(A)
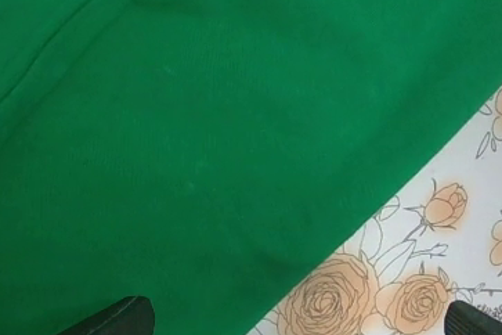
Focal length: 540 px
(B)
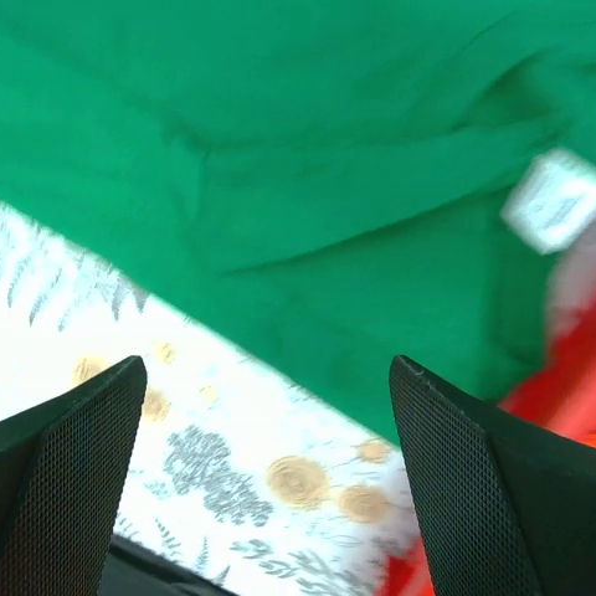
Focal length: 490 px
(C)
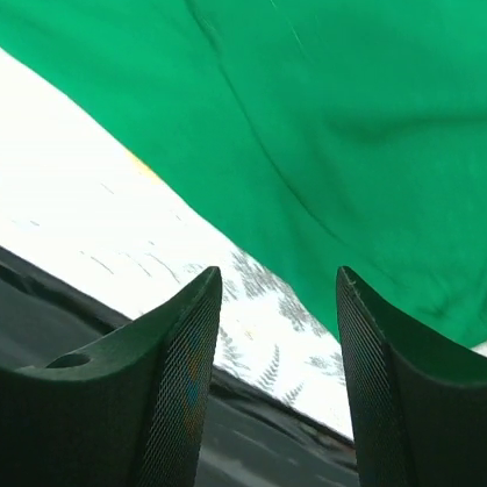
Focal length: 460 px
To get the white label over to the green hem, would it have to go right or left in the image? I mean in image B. Left.
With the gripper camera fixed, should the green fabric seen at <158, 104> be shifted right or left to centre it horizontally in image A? Right.
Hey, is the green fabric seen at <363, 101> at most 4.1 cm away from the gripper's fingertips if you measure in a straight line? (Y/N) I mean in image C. N.
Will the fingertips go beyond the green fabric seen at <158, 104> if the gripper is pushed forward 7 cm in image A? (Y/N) Y.
